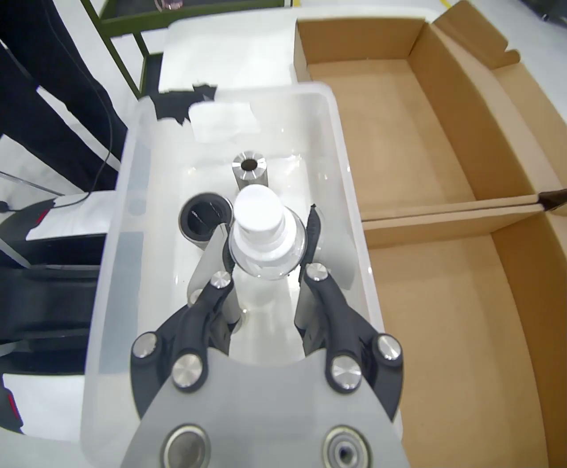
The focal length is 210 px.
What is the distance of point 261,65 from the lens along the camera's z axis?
357mm

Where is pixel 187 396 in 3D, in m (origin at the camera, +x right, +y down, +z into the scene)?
(-0.022, 0.044, 0.053)

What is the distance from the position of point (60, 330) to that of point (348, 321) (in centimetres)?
70.4

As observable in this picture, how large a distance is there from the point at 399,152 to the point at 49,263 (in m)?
0.88

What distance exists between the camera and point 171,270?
247mm

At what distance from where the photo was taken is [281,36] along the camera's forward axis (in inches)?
15.04

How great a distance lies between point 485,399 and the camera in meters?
0.19

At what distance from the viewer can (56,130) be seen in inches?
22.32

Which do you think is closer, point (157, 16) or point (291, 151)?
point (291, 151)

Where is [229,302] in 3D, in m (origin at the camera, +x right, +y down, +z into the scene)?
(-0.018, 0.031, 0.087)

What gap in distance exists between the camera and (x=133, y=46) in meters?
1.27

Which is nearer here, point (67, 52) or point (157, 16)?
point (67, 52)

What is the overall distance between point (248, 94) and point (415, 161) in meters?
0.23

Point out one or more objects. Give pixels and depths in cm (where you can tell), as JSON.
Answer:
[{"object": "metal bushing", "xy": [249, 170], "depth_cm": 23.9}, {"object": "black ring", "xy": [204, 217]}]

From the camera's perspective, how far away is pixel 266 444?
0.04 m

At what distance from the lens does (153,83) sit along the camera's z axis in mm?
992

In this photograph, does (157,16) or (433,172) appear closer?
(433,172)

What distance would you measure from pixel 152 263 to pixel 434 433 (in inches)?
12.97
